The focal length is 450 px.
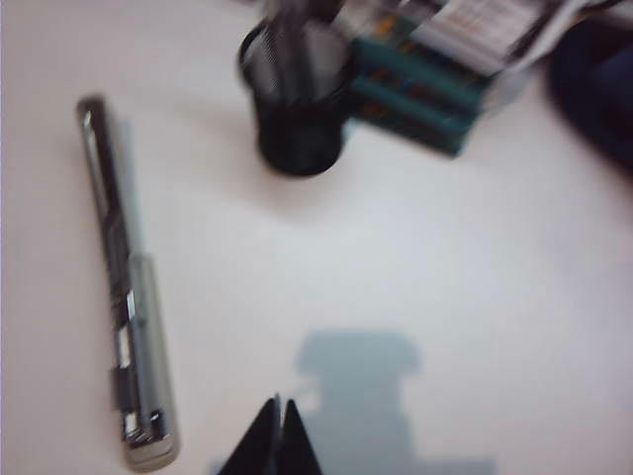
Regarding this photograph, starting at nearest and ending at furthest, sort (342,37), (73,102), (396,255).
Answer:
(342,37) < (396,255) < (73,102)

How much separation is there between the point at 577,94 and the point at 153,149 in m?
0.397

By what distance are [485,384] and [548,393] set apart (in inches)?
1.87

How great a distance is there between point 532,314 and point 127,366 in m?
0.315

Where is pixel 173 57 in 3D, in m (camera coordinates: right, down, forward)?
(-0.154, -0.184, 0.468)

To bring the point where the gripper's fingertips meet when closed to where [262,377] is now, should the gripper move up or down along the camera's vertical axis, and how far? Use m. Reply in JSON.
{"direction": "down", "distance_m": 0.072}

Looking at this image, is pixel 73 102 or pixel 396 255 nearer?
pixel 396 255

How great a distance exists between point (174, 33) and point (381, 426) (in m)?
0.434

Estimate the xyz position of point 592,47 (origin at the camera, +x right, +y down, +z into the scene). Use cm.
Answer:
(25.3, -17.7, 42.1)

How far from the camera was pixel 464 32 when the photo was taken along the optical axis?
1.254 ft

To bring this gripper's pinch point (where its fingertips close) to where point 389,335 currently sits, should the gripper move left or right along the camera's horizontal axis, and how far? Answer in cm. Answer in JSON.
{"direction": "right", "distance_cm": 6.3}

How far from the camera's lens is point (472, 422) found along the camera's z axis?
0.336 meters

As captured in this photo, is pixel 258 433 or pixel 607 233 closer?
pixel 258 433

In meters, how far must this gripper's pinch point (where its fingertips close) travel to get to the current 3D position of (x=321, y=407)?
0.262

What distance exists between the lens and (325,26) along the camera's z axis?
0.357 metres

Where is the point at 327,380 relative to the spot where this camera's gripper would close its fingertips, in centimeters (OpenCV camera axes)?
(1.3, 7.4, 25.2)

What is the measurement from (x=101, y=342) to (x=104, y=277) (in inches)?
2.14

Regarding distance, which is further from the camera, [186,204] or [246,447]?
[186,204]

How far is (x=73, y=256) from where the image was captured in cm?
38.6

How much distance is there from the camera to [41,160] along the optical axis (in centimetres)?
42.3

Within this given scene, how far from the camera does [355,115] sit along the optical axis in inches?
17.31

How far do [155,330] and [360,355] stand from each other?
0.165 m

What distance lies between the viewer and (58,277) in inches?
14.94

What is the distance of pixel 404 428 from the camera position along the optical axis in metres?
0.335

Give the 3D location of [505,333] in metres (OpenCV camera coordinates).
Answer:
(0.147, 0.078, 0.361)

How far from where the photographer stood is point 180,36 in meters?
0.479

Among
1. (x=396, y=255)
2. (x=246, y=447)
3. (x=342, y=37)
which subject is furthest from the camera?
(x=396, y=255)
